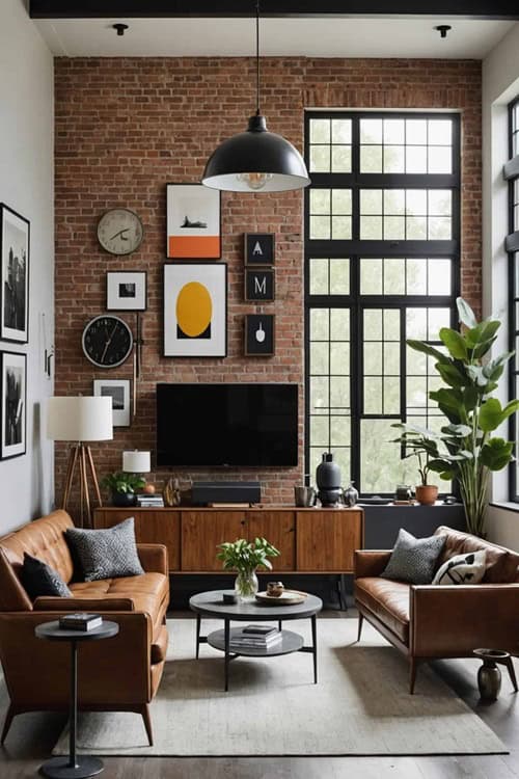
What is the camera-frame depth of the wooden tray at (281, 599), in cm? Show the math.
Edges: (255, 597), (306, 597)
Actual span across the line of sight ≈ 32.1 cm
Apparent span = 306 - 255 = 51 px
Focal length ≈ 980 px
Depth = focal length × actual span / apparent span = 980 × 32.1 / 51 = 616.8 cm
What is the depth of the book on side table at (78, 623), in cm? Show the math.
Edges: (58, 622), (102, 622)
Actual span across the line of sight ≈ 20.6 cm
Apparent span = 102 - 58 = 44 px
Depth = focal length × actual span / apparent span = 980 × 20.6 / 44 = 458.8 cm
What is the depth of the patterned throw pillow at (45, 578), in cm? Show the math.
Edges: (24, 553), (69, 597)
Actual span across the line of sight ≈ 33.9 cm
Apparent span = √((69 - 24)² + (597 - 553)²) = 63 px
Depth = focal length × actual span / apparent span = 980 × 33.9 / 63 = 527.3 cm
